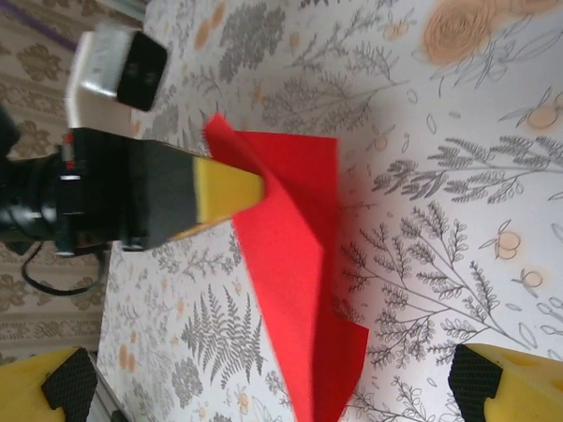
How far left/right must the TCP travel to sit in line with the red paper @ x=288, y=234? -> Roughly 10 mm to the right.
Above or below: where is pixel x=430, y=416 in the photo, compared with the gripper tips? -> Pixel x=430, y=416 appears below the gripper tips in the photo.
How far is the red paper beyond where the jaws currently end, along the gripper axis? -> About 111 mm, forward only.
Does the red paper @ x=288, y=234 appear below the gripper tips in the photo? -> No.
